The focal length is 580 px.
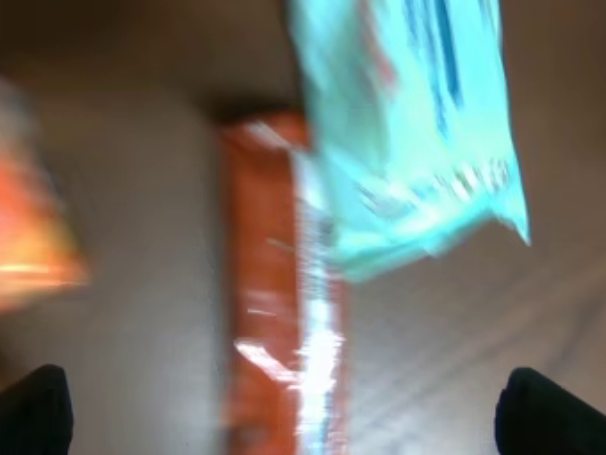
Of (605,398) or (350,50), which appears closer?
(350,50)

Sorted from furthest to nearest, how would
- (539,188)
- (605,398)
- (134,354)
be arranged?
(605,398) → (539,188) → (134,354)

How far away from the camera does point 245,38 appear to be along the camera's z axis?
214mm

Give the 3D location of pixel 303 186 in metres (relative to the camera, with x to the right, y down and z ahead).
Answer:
(0.000, -0.015, 0.205)

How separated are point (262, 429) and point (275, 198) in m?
0.087

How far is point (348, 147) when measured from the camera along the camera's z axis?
0.202 m

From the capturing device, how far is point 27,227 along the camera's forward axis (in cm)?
18.1

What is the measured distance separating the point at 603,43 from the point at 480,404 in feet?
0.535

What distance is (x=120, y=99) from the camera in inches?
8.18

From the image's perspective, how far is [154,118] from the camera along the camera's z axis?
0.211 metres

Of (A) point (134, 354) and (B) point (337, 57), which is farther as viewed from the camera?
(A) point (134, 354)

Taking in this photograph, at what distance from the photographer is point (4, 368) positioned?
8.34 inches

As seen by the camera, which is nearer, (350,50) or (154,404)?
(350,50)

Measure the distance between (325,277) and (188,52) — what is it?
97 millimetres

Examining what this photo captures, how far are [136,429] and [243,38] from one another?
0.155 metres

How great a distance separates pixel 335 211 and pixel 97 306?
0.316 ft

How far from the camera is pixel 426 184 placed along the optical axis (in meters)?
0.204

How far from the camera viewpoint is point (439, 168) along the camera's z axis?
203mm

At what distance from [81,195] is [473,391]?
181 mm

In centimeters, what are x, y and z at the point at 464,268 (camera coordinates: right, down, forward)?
(6.7, 1.7, 24.7)

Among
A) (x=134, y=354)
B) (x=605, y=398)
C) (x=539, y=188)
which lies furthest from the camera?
(x=605, y=398)

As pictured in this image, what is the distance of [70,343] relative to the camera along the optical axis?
0.216 meters

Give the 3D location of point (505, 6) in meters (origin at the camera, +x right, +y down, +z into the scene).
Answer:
(0.083, -0.091, 0.235)
